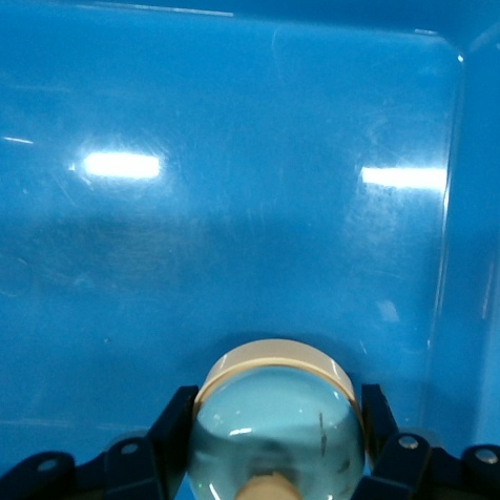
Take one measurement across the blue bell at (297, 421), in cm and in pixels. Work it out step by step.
Real size ≈ 5.6 cm
Opposite edges: (193, 421), (362, 421)
Size in the image = 362 − 193 = 169 px
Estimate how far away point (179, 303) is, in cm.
16.6
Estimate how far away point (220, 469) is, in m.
0.12
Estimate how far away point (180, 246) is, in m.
0.16
